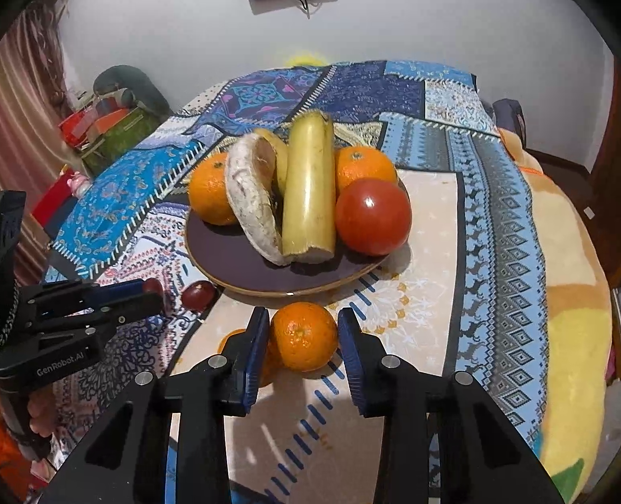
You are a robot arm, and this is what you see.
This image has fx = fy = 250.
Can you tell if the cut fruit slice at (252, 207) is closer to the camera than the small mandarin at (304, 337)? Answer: No
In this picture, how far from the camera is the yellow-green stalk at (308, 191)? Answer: 0.153 m
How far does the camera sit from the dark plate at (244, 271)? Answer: 0.172 m
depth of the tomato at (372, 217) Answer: 0.136 m
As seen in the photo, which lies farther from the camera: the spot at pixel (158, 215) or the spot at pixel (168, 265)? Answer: The spot at pixel (158, 215)
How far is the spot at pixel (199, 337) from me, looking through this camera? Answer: 0.157 m
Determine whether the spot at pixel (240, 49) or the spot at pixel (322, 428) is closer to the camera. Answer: The spot at pixel (322, 428)
